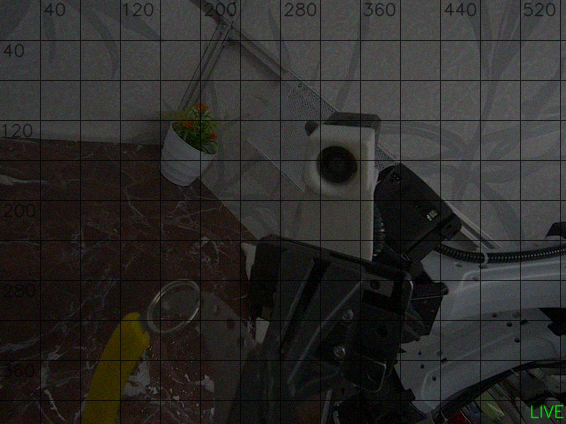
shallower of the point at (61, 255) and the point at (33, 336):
The point at (33, 336).
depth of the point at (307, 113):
65 cm.
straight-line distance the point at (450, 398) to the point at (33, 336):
52 cm.
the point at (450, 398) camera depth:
37 cm.
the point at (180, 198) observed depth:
63 cm.
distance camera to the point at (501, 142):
59 cm.
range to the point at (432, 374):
37 cm.
